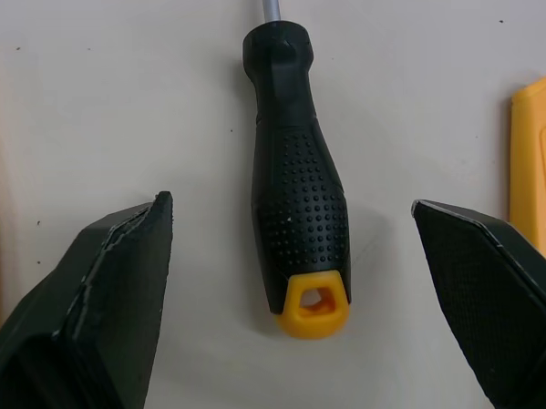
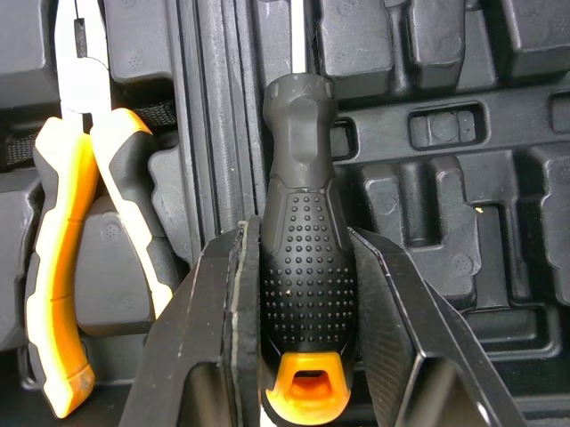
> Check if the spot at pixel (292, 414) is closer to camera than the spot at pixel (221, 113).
Yes
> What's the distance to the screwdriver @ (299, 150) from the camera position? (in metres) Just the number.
0.082
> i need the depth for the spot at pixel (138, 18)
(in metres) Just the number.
0.108
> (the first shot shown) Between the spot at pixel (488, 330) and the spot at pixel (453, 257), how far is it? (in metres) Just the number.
0.017
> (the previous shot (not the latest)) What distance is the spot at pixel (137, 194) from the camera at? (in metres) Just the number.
0.109
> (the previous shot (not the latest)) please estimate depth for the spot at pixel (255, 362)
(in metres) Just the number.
0.100
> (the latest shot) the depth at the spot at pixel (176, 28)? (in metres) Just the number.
0.106
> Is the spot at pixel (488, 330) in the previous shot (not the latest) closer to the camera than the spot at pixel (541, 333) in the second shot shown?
Yes
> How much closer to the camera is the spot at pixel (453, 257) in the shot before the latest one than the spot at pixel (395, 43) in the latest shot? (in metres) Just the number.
0.025
